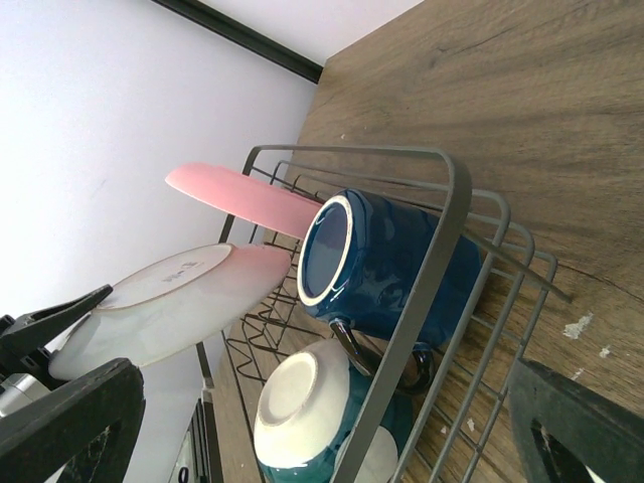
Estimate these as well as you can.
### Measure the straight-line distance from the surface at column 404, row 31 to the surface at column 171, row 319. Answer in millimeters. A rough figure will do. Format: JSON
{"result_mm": 431}

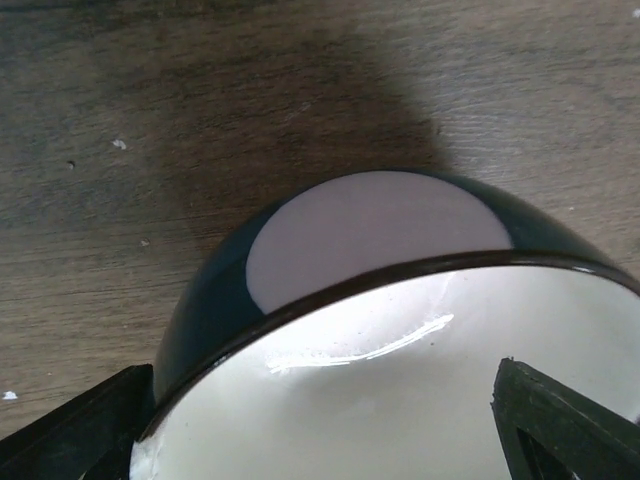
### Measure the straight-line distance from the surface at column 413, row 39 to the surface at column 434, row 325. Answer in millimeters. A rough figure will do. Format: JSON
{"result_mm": 91}

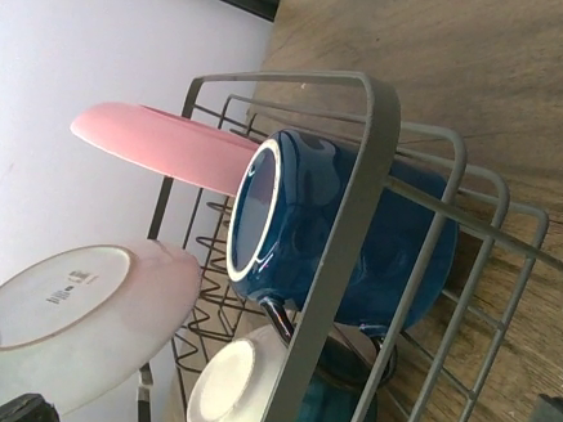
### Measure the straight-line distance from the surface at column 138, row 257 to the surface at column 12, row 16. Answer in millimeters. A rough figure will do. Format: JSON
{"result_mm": 517}

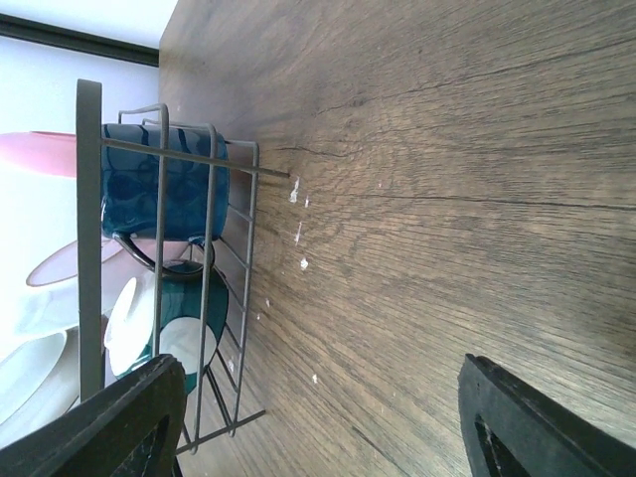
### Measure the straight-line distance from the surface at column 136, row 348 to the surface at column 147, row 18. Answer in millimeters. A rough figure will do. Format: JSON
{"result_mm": 609}

